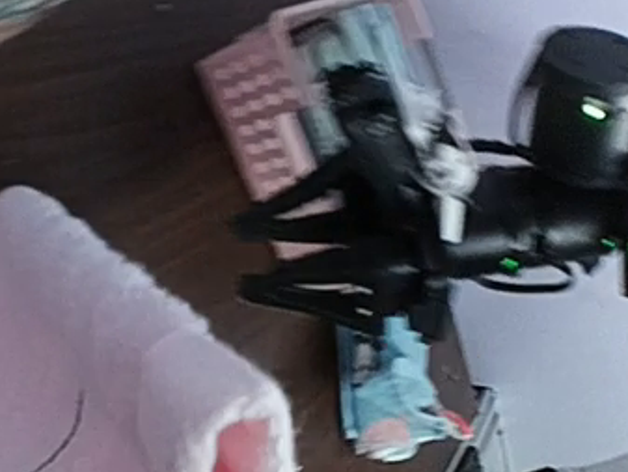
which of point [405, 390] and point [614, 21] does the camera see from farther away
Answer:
Looks like point [614, 21].
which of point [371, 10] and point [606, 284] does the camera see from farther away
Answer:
Looks like point [606, 284].
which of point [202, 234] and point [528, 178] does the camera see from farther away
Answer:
Looks like point [202, 234].
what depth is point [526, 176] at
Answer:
About 31.2 cm from the camera.
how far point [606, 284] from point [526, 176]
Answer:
49.2 cm or so.
